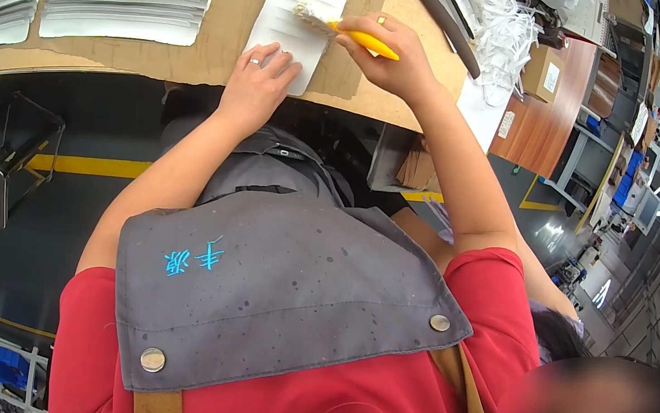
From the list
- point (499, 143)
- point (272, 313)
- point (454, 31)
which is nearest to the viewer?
point (272, 313)

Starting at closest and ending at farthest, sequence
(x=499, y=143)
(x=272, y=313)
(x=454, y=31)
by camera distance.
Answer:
(x=272, y=313) < (x=454, y=31) < (x=499, y=143)

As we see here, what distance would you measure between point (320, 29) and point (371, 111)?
6.26 inches

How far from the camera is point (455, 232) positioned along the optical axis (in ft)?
1.057

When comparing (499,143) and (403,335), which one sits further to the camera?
(499,143)

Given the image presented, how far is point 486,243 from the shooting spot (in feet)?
0.922

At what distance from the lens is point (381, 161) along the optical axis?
75.3 cm

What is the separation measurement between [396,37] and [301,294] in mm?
236

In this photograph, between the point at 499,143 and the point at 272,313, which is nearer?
the point at 272,313

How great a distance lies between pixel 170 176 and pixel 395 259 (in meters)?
0.236

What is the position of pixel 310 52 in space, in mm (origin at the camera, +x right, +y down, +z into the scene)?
(-24, -217, 352)

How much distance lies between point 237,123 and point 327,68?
16.8cm

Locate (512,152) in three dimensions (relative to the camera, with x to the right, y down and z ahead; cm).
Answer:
(52.6, -14.2, 66.6)

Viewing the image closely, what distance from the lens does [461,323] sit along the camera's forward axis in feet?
0.542

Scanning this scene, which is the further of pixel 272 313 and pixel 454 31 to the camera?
pixel 454 31

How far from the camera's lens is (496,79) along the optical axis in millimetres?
479

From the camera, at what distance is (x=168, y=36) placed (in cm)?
26.4

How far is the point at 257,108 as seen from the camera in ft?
1.039

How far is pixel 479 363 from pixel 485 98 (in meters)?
0.537

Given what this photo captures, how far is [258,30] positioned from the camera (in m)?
0.306

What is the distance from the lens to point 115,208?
0.220m

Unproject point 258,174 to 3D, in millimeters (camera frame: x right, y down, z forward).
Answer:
(-93, -42, 356)

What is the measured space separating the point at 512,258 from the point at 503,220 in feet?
0.186
